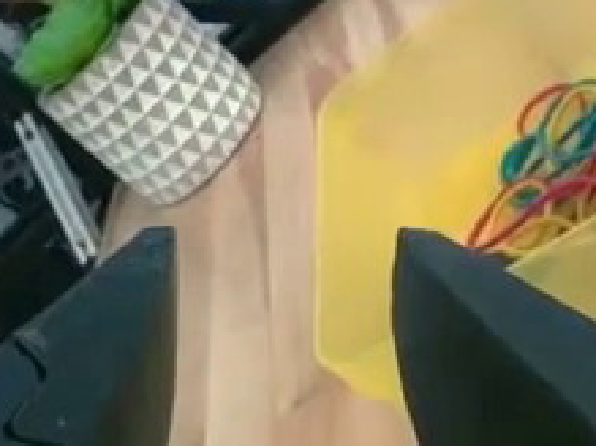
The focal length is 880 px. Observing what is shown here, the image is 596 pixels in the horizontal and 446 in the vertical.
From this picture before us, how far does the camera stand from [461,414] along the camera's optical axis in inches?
3.65

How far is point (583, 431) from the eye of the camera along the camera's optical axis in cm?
7.0

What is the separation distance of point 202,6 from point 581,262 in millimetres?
549

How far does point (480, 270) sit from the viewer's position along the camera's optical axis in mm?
97

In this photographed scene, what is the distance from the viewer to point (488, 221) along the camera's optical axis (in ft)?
1.291

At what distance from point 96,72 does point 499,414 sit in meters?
0.559

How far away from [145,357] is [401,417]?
0.964 feet

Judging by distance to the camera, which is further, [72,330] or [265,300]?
[265,300]

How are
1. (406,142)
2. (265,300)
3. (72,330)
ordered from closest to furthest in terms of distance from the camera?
1. (72,330)
2. (406,142)
3. (265,300)

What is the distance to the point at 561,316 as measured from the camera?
86 millimetres

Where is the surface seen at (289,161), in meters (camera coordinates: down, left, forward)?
(-0.041, 0.007, 0.585)

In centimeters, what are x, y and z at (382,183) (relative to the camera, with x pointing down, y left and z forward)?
(-1.9, -3.9, 42.3)

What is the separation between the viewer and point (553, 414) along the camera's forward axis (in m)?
0.075

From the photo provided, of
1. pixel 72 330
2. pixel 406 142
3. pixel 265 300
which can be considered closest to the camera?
pixel 72 330

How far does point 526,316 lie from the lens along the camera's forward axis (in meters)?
0.086

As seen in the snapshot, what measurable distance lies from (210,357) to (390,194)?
0.477 feet

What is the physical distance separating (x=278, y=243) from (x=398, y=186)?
0.356ft

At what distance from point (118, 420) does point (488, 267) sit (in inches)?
1.79

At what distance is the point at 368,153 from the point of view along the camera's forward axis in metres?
0.431

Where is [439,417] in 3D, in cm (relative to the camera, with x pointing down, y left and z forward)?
(2.1, -1.5, 10.1)

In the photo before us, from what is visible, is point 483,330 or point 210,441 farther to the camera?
point 210,441

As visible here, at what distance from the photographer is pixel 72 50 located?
1.986 feet

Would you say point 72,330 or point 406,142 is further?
point 406,142
